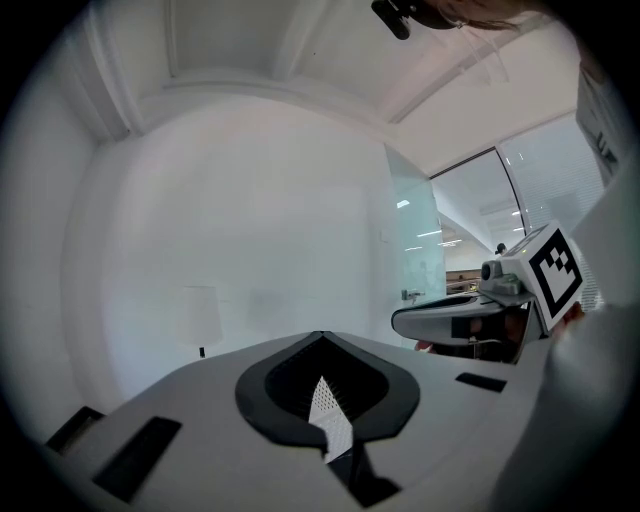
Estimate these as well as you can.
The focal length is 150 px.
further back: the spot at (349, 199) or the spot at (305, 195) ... The spot at (349, 199)
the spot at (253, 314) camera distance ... 69.1cm
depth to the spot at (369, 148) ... 120.7cm
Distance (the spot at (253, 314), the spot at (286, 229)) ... 48.0cm
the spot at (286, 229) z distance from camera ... 81.5cm
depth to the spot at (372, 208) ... 110.4cm
